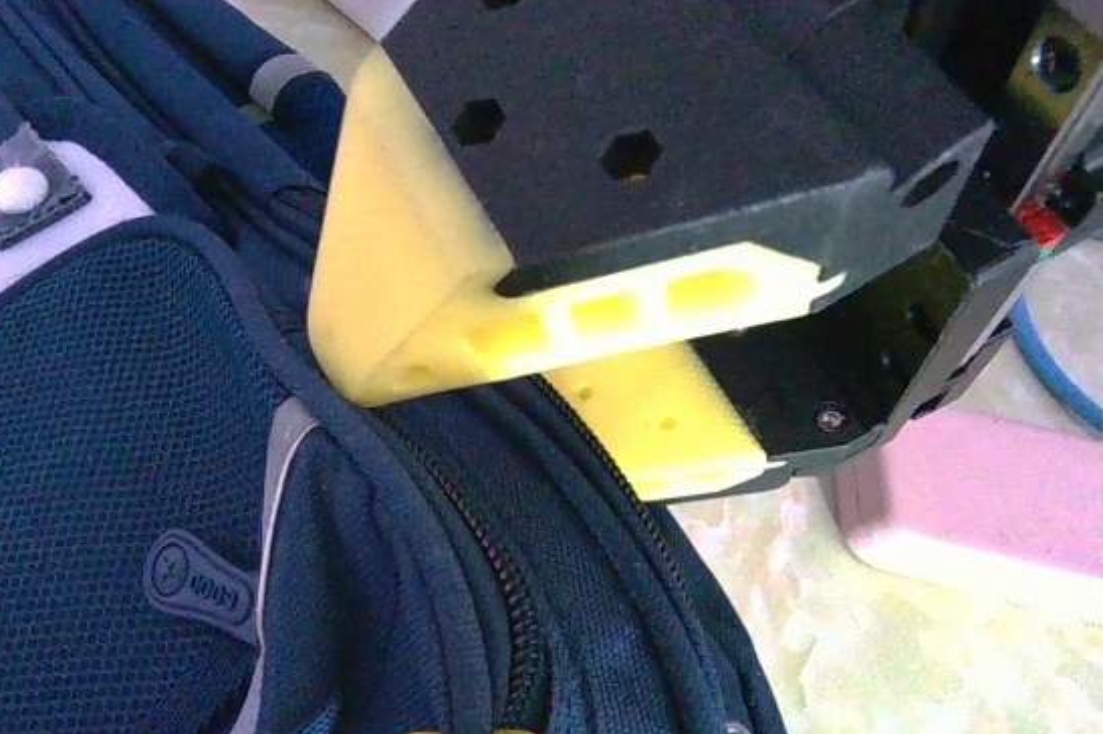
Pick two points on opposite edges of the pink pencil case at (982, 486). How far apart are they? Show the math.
Real span ≈ 7.0 cm
Edges: (959, 587), (998, 418)
Span in the image = √((998 - 959)² + (587 - 418)²) = 173 px
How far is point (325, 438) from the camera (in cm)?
10.8
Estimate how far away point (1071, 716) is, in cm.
29.3
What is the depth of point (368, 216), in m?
0.093
